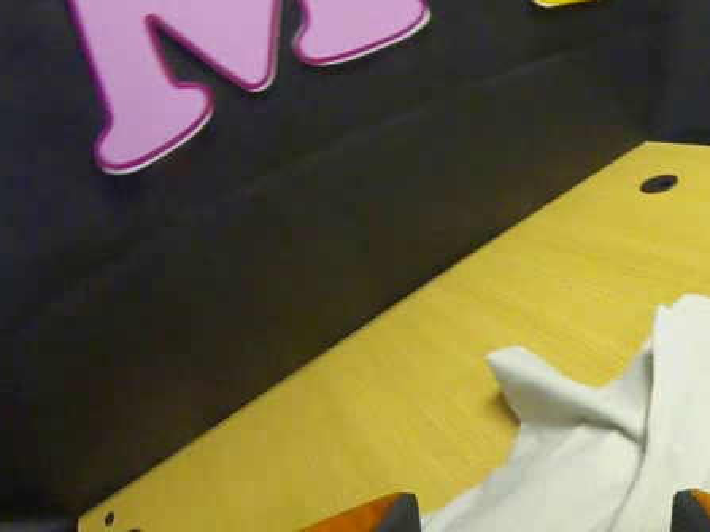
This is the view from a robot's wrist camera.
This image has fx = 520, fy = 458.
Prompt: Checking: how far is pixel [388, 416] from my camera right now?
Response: 459 mm.

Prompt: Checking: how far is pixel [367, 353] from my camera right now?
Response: 572 mm.

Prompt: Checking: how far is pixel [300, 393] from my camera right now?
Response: 569 mm.

